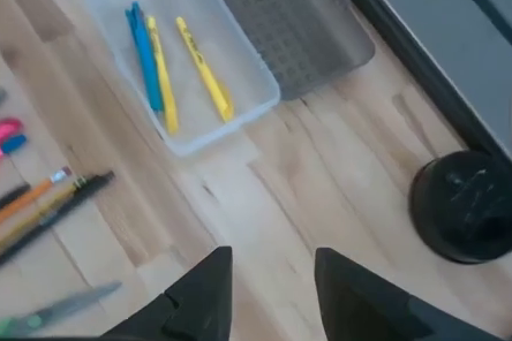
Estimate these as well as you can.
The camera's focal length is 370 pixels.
Input: What is the separation between the fingertips and the yellow pen near x=219, y=92? A rough figure will do.
Output: roughly 33 cm
Input: What is the separation between the fingertips and the green scissors near x=20, y=326? A rough figure will do.
Output: roughly 32 cm
Input: What is the separation between the fingertips and the blue pen near x=135, y=16? A rough figure will do.
Output: roughly 40 cm
